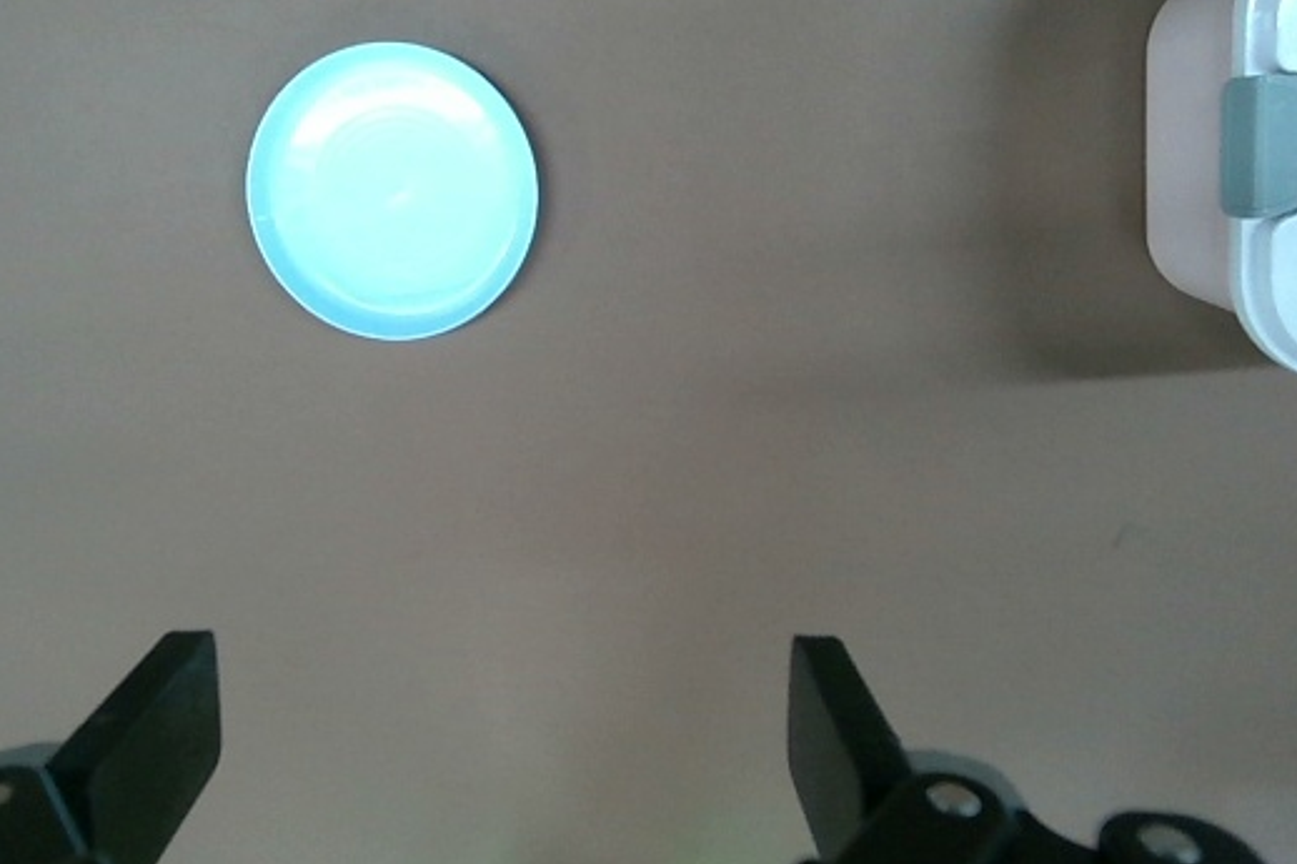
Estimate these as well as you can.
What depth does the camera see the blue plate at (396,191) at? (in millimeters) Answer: 624
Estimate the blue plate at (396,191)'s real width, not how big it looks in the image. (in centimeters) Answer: 18.7
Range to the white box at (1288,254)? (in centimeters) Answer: 44.7
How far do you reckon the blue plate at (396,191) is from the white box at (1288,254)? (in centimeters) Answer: 48.1
